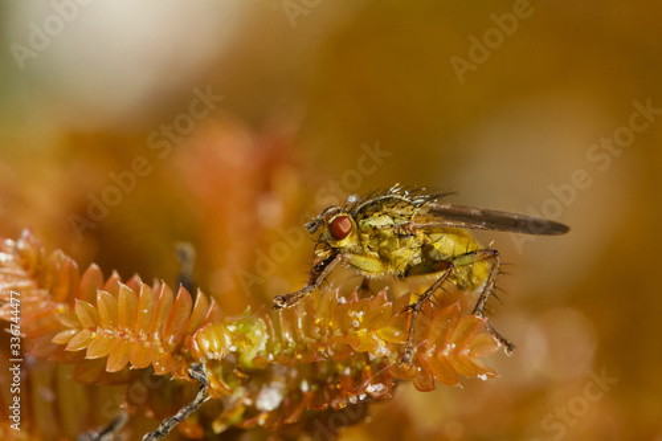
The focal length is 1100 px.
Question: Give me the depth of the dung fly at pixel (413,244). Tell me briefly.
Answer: 4.4cm.

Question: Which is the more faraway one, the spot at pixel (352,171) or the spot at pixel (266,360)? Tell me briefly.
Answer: The farther one is the spot at pixel (352,171).

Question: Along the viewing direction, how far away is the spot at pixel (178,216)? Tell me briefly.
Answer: Roughly 5.4cm from the viewpoint.

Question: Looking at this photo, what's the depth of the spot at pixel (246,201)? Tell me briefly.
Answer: 5.2cm or so.

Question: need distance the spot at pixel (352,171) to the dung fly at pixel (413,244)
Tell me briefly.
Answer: The distance is about 1.9cm.

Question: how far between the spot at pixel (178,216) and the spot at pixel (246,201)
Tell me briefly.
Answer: I'd say 0.4cm.

